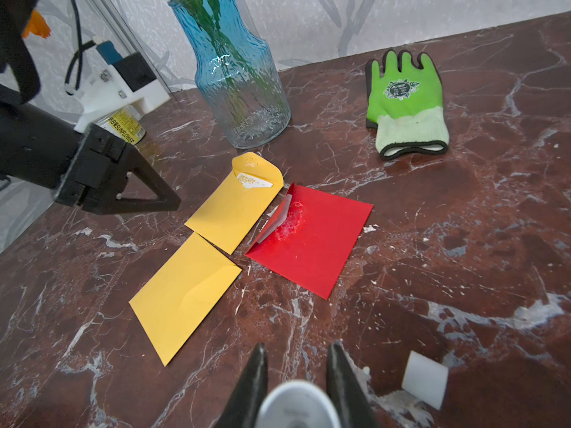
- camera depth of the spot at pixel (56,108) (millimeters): 614
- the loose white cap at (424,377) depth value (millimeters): 146
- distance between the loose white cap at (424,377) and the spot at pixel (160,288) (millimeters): 285
